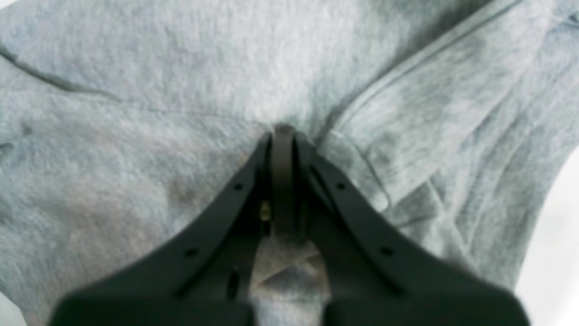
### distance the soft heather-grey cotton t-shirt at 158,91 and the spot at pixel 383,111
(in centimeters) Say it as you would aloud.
eleven centimetres

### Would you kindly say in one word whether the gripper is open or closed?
Closed

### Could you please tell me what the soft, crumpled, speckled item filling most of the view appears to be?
Heather-grey fabric, possibly a garment

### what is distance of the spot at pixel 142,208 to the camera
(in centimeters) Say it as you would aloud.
thirteen centimetres

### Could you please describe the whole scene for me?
A crumpled piece of heather-grey fabric, with visible folds and seams, fills most of the view. Dark gripper fingers reach in from the bottom and meet at the cloth near the middle. Small areas of a pale, whitish surface show at the edges.

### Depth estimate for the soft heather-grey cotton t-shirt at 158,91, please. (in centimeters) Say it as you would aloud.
twelve centimetres

